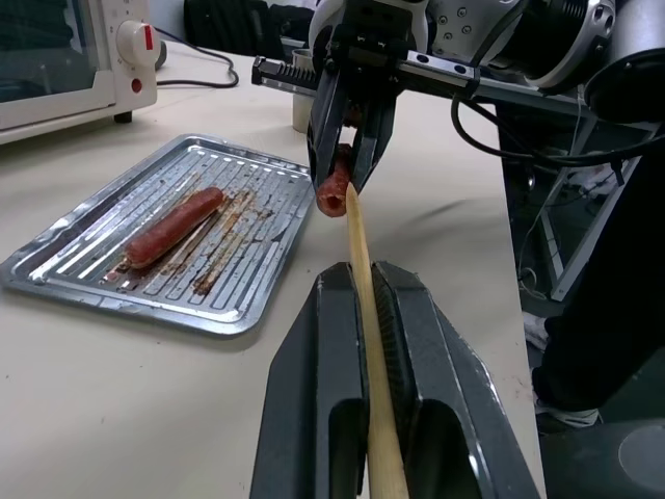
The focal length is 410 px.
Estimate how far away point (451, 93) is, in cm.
20.7
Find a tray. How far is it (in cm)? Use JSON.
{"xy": [211, 285], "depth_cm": 23.1}
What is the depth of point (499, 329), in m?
0.243
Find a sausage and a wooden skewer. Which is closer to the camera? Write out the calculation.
Sausage: pixel (181, 220), depth ≈ 25.9 cm
Wooden skewer: pixel (384, 456), depth ≈ 6.2 cm
Depths: 6.2 < 25.9
Closer: wooden skewer
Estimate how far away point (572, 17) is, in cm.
25.8
